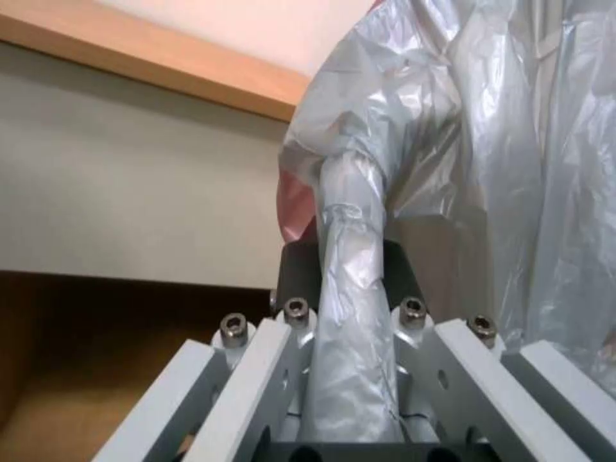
Prompt: How far back from the surface at x=170, y=389 is the surface at x=59, y=416 along the optical axis? Use a full sentence.
Response: The offset in depth of the surface at x=59, y=416 relative to the surface at x=170, y=389 is 33.2 cm.

Prompt: Determine whether the surface at x=410, y=205 is positioned at a distance of less than 19 cm from the camera.
Response: yes

Prompt: Can you tell how far the surface at x=326, y=384 is from the camera? Use a full sentence.
Response: Looking through the camera, the surface at x=326, y=384 is about 8.5 cm away.

Prompt: Is it more than 7 cm from the camera to the surface at x=496, y=81?
Response: yes

Prompt: Can you see whether the surface at x=453, y=403 or the surface at x=228, y=140 is farther from the camera? Use a full sentence.
Response: In terms of distance to the camera, between the surface at x=453, y=403 and the surface at x=228, y=140 the larger belongs to the surface at x=228, y=140.

Prompt: Any idea how far the surface at x=410, y=205 is from the surface at x=326, y=384? Use a full sentence.
Response: In the real scene, the surface at x=410, y=205 and the surface at x=326, y=384 are separated by 7.9 cm, point to point.

